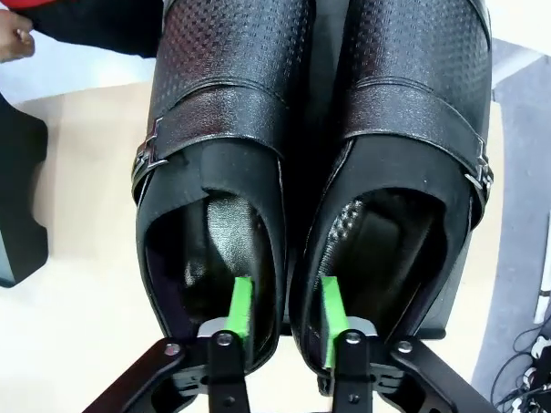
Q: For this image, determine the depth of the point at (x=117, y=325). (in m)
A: ~0.313 m
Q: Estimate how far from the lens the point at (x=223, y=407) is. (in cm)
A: ~7.7 cm
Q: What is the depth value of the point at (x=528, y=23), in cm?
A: ~25.7 cm
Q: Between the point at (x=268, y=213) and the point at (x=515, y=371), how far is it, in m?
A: ~1.664 m
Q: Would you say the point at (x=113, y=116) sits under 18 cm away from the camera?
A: no
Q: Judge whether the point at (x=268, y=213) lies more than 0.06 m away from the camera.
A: yes
